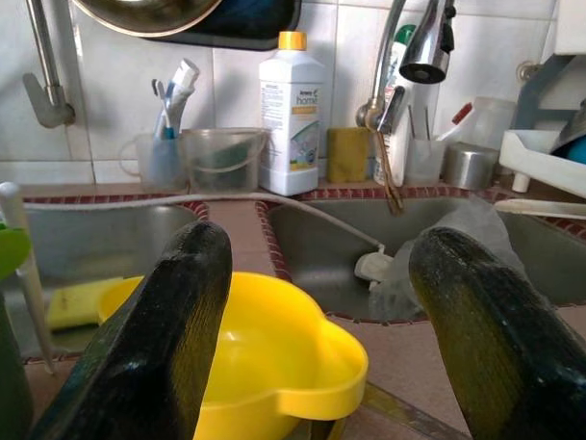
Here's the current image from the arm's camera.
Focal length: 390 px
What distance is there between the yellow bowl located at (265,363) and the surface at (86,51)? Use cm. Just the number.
53.5
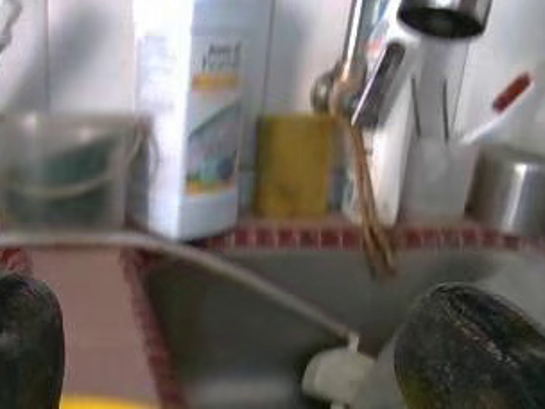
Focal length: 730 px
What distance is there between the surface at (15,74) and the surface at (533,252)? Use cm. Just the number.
47.4
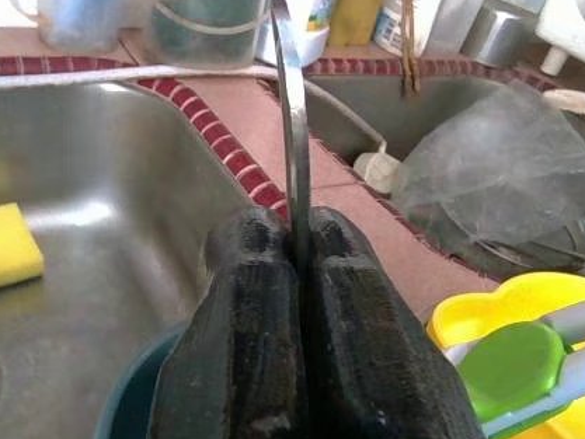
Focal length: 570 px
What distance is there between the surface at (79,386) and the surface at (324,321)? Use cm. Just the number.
37.9
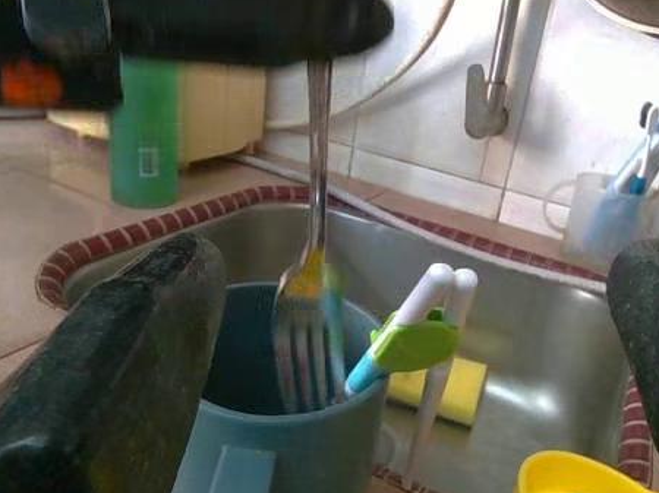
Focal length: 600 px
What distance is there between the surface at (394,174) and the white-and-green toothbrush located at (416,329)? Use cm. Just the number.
52.8
